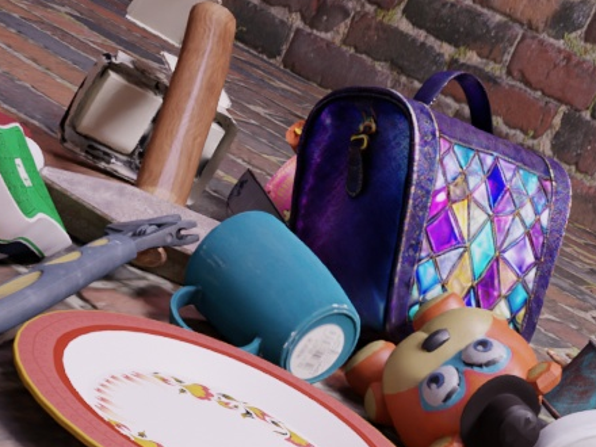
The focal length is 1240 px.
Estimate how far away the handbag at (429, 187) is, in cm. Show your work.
Opposite edges: (288, 203), (569, 203)
True size: about 22.1 cm
Size in pixels = 569 - 288 = 281 px
Distance from the camera = focal length * true size / size in pixels = 1240 * 22.1 / 281 = 97.5 cm
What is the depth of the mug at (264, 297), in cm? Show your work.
Opposite edges: (189, 258), (359, 333)
True size: about 12.1 cm
Size in pixels = sqrt((359 - 189)^2 + (333 - 258)^2) = 186 px
Distance from the camera = focal length * true size / size in pixels = 1240 * 12.1 / 186 = 80.7 cm
